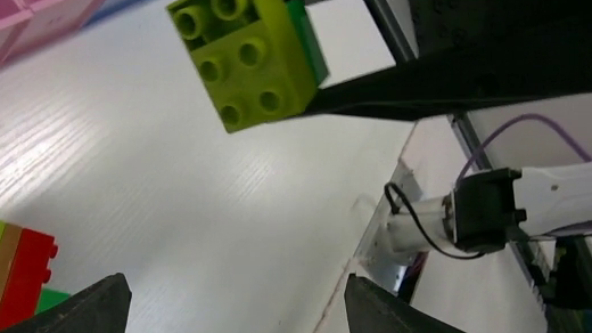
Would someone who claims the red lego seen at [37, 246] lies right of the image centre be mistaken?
yes
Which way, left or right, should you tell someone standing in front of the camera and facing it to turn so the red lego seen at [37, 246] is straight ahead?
right
